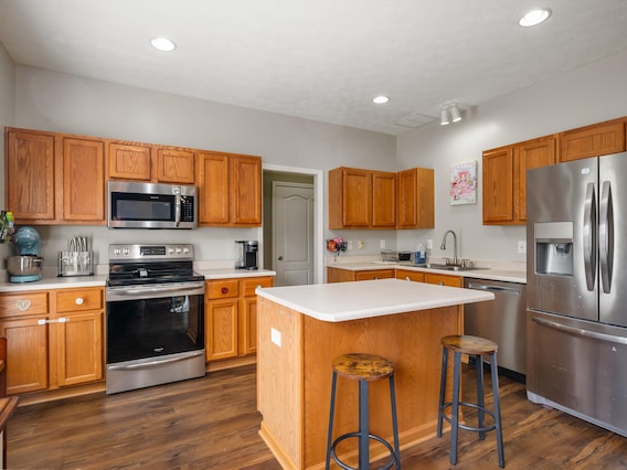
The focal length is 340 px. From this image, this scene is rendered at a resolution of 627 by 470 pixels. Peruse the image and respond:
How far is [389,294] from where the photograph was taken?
202 cm

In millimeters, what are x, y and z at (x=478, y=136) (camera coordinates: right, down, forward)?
(1900, -1140, 3973)

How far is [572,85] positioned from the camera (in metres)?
3.19

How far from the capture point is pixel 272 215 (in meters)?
4.99

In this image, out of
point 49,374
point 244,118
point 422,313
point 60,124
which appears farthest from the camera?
point 244,118

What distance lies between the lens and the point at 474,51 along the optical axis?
2800 millimetres

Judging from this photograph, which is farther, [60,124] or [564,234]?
[60,124]

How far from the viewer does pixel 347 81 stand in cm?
331

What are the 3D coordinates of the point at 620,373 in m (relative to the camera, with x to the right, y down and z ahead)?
(1.90, 0.86, 2.15)

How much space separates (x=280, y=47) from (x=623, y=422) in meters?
3.46

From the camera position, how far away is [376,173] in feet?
15.0

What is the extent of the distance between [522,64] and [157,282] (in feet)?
12.2

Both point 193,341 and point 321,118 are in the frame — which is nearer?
point 193,341

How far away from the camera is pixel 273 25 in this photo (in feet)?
8.00

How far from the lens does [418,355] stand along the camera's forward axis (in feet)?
6.93

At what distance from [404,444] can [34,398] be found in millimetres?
2717

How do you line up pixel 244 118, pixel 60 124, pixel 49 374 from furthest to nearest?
pixel 244 118 > pixel 60 124 > pixel 49 374

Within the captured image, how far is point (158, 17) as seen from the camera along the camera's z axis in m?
2.31

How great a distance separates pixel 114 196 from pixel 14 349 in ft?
4.47

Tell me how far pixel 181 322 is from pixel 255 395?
0.90 metres

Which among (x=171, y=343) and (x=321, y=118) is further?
(x=321, y=118)

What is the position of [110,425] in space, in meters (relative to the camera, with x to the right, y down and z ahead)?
(-1.36, 1.28, 2.24)

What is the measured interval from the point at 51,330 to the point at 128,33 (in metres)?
2.30
